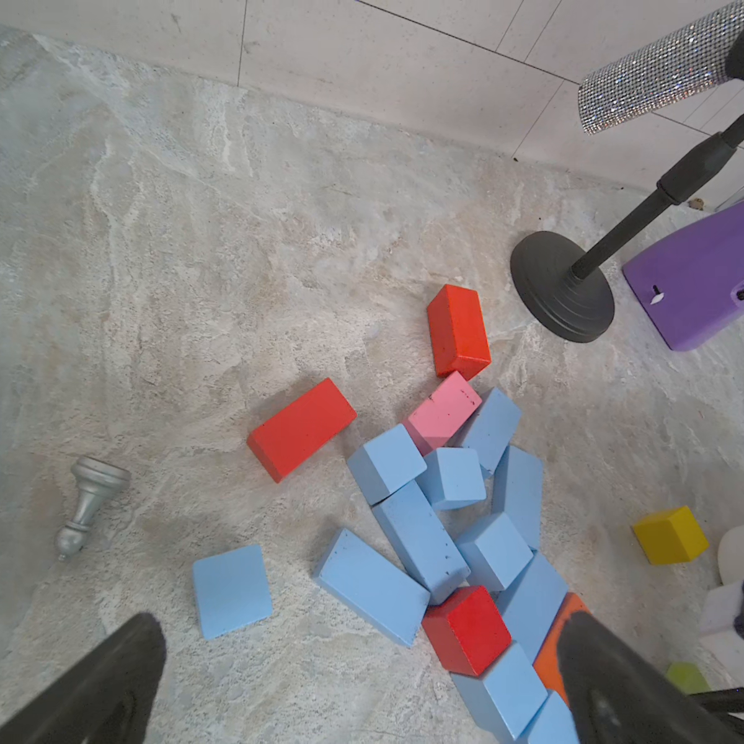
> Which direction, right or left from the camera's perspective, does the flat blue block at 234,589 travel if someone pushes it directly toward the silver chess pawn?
Left
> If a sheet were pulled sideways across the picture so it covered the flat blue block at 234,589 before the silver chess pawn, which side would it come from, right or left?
Right
